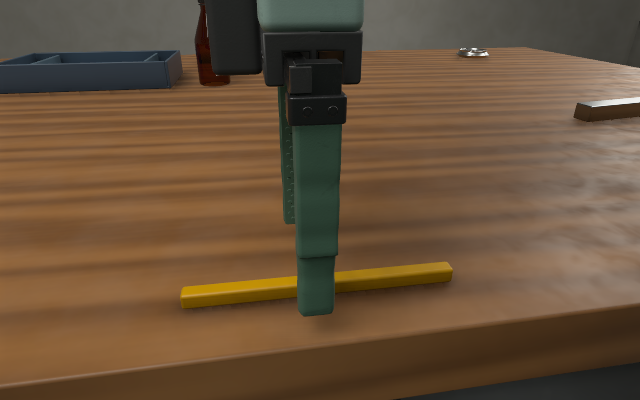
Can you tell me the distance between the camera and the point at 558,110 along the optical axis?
632 millimetres

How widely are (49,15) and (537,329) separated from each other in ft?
21.771

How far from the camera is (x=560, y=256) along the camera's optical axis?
27.9cm

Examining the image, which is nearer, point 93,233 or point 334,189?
point 334,189

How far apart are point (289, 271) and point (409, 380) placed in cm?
9.4

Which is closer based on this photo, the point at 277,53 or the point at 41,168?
the point at 277,53

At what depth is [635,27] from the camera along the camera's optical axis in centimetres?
666.5

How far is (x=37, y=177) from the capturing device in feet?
1.315

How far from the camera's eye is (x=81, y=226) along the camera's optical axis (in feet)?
1.035

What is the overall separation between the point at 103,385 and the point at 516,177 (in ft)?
1.222

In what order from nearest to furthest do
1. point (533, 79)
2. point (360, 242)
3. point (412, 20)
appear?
1. point (360, 242)
2. point (533, 79)
3. point (412, 20)

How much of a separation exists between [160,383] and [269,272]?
0.288 ft

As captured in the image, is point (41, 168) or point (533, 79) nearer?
point (41, 168)

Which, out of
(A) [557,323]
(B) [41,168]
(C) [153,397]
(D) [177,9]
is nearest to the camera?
(C) [153,397]

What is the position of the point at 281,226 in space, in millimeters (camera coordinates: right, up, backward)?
(-29, -20, -315)

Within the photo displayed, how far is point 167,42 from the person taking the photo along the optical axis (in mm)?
5633

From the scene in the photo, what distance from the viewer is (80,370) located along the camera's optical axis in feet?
0.637

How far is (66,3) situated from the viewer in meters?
5.248

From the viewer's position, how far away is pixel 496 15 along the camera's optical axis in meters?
6.213

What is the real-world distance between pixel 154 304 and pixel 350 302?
0.112 meters

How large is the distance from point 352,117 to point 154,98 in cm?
35.3

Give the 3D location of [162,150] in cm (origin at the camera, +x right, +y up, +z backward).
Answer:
(-17.9, 5.6, -47.0)

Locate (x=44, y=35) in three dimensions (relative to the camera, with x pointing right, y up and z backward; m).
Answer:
(-3.567, 2.130, -5.360)
